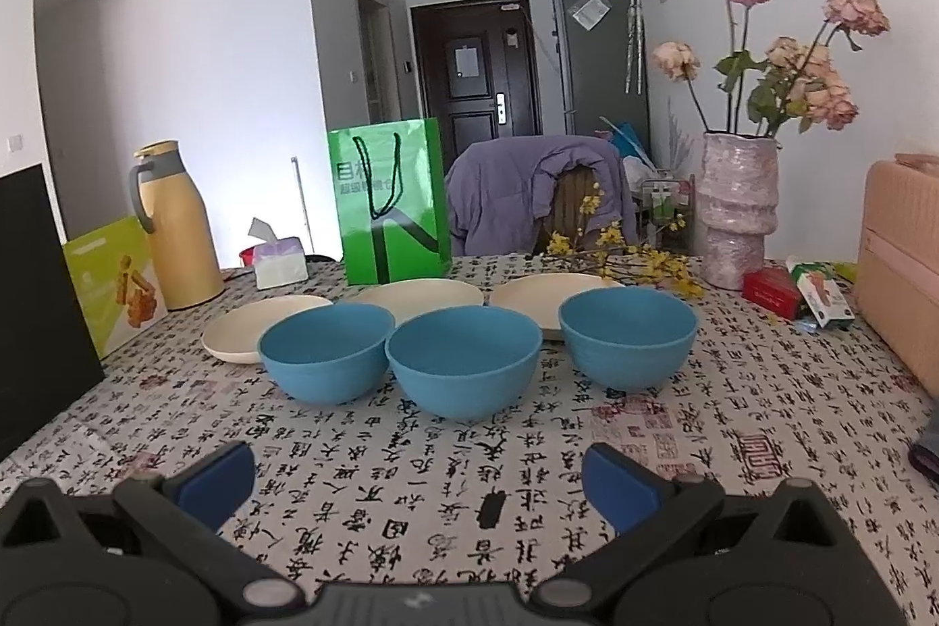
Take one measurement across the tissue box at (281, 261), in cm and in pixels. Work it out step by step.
Actual size ≈ 10.3 cm
Opposite edges: (253, 267), (305, 257)
Size in the image = √((305 - 253)² + (267 - 257)²) = 53 px
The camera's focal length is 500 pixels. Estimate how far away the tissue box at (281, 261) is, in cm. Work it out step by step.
Distance from the camera = focal length × actual size / size in the image = 500 × 10.3 / 53 = 97.2 cm
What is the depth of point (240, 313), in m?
0.779
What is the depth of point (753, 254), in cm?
66.5
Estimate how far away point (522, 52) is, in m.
4.530
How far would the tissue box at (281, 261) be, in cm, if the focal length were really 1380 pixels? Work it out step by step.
Distance from the camera = focal length × actual size / size in the image = 1380 × 10.3 / 53 = 268.2 cm
